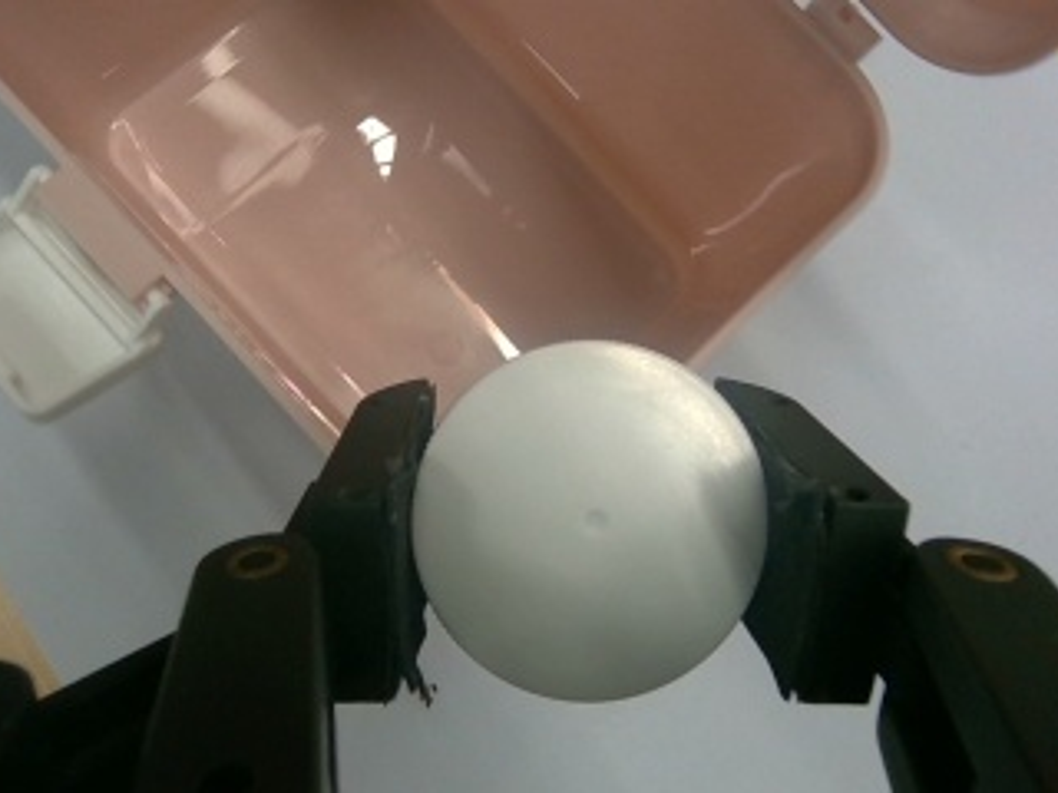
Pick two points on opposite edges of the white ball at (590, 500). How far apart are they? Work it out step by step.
Real span ≈ 4.1 cm
Edge pixels: (590, 345), (590, 698)
Span in the image = 698 - 345 = 353 px
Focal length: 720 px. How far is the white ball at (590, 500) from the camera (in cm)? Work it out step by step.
Distance from the camera = focal length × real span / span in the image = 720 × 4.1 / 353 = 8.4 cm
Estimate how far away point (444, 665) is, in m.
0.27
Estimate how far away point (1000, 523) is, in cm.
30.6
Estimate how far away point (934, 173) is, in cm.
32.4
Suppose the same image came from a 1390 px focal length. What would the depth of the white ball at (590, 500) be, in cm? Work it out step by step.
Distance from the camera = focal length × real span / span in the image = 1390 × 4.1 / 353 = 16.1 cm
